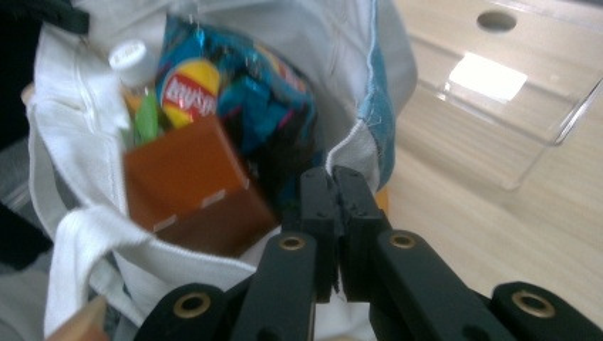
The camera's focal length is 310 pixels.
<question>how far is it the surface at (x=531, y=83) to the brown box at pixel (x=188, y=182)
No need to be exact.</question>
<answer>That's roughly 16 in.</answer>
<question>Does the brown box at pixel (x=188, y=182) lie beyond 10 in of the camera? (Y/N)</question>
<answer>N.</answer>
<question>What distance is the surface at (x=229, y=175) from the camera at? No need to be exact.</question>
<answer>7 in from the camera.</answer>
